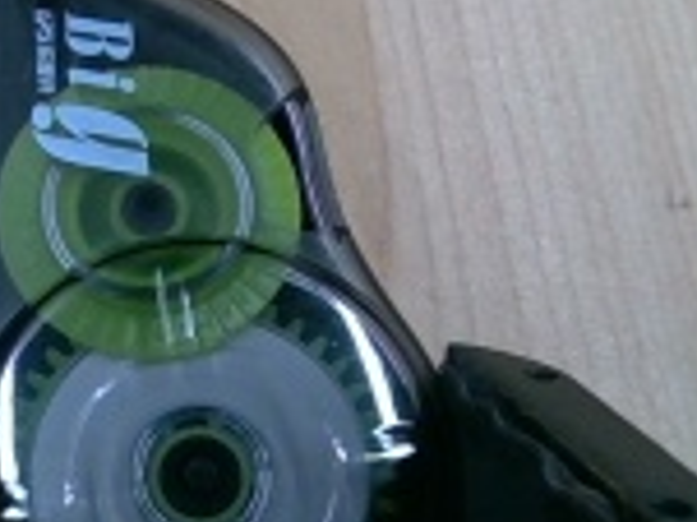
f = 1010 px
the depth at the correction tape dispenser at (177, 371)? Roughly 83 mm.
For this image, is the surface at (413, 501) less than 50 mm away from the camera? No.
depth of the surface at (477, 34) Roughly 128 mm.
